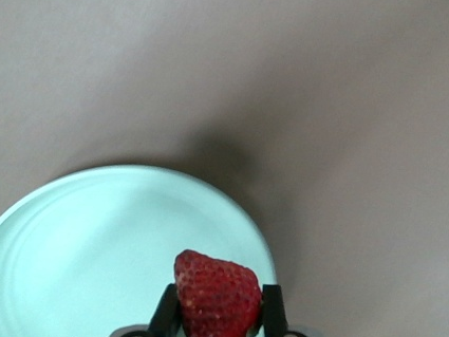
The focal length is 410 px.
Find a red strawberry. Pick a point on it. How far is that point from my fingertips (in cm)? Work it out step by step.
Where the fingertips would meet: at (222, 308), depth ≈ 16.4 cm
Red strawberry: at (218, 291), depth ≈ 14.1 cm
Forward = object depth − fingertip depth = 14.1 − 16.4 = -2.3 cm
Right of the fingertips ≈ 0.0 cm
Down from the fingertips ≈ -1.5 cm
Total distance = √(forward² + right² + down²) = √((-2.3)² + 0.0² + (-1.5)²) = 2.7 cm
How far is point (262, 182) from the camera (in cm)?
29.0
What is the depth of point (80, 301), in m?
0.284
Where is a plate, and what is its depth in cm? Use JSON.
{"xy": [72, 265], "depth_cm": 27.6}
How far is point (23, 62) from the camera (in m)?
0.243
